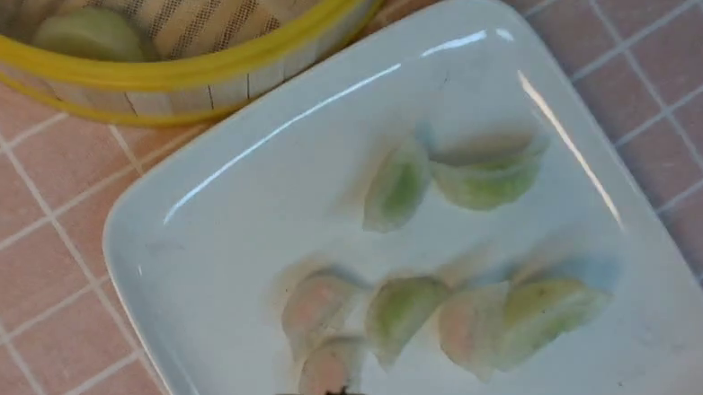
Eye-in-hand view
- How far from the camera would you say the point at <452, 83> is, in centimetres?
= 39.9
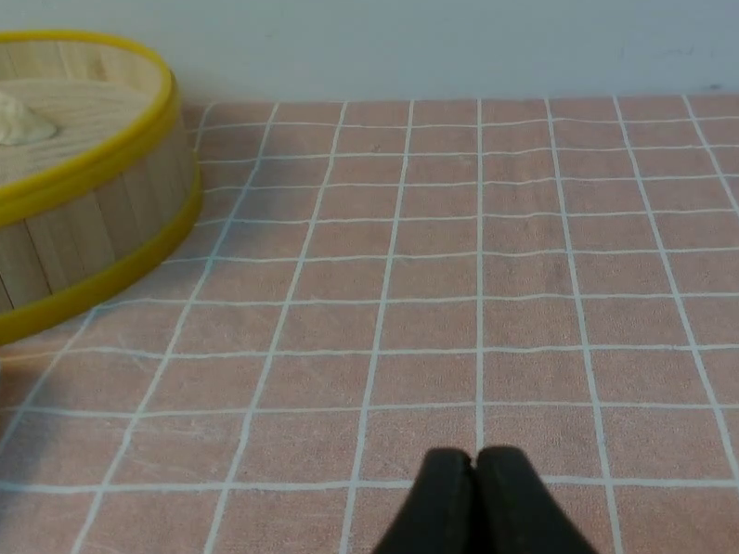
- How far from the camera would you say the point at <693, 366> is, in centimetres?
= 34.6
